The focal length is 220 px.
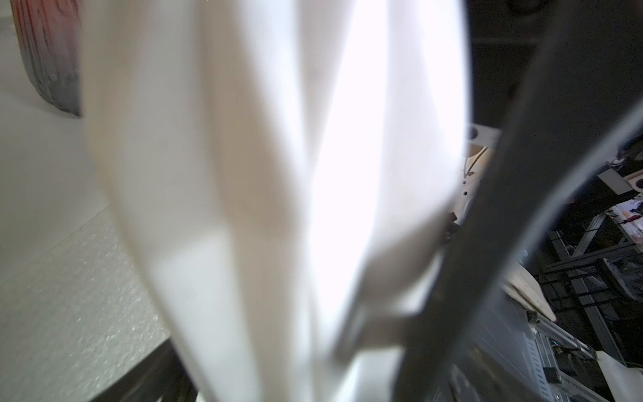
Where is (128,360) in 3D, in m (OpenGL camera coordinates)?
(-0.197, -0.155, -0.229)

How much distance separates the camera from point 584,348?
626 millimetres

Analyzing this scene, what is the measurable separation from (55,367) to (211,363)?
0.270m

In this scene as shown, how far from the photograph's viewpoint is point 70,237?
0.254 m

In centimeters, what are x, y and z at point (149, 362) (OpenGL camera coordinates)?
(-5.2, -4.6, -6.8)

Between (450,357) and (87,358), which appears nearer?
(450,357)

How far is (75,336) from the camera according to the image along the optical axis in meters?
0.221

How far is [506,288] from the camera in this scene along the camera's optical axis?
23.80 inches

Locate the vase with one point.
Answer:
(243, 173)

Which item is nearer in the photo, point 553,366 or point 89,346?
point 89,346

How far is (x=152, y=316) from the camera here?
0.833ft

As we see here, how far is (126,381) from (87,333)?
25.7cm

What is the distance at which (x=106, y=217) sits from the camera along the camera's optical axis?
0.278 meters

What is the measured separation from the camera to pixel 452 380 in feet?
0.241

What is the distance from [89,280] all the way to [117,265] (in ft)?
0.082

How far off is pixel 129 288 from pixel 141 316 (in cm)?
3.4

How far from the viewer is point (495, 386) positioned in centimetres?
6.2
